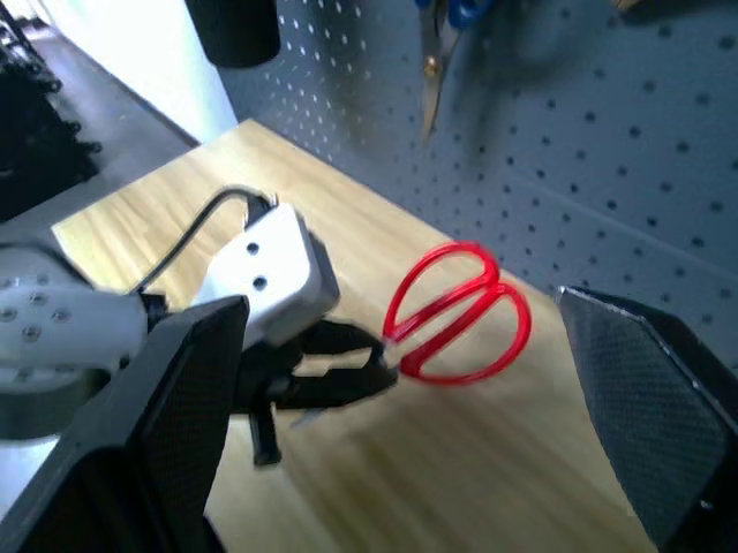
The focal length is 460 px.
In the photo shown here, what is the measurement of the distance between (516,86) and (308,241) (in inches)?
7.32

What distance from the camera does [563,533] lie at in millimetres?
255

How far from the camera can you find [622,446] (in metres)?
0.079

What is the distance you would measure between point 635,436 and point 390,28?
0.338 metres

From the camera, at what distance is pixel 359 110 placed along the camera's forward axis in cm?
44.3

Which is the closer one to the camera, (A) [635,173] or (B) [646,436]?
(B) [646,436]

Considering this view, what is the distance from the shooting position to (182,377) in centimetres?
7.0

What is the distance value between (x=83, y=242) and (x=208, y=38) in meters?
0.330

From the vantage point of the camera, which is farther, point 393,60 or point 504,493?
point 393,60

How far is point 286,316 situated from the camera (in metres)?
0.177

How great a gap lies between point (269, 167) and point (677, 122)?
0.438 metres

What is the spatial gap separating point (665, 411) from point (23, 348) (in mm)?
202

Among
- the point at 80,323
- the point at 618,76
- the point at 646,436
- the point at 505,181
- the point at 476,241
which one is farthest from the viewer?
the point at 476,241

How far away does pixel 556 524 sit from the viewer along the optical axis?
25.9 cm

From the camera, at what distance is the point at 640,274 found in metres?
0.296

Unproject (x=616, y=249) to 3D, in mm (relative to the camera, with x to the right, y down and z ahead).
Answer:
(174, -16, 299)

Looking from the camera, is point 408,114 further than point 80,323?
Yes

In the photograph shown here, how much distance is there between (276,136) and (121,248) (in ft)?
0.797

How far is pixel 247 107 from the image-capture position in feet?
2.198

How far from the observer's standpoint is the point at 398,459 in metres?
0.305

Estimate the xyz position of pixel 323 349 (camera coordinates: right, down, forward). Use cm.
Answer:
(-2.0, 4.4, 25.8)

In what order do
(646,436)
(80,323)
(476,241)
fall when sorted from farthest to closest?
(476,241)
(80,323)
(646,436)

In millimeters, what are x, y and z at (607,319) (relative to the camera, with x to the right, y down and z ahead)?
(47, 9, 84)
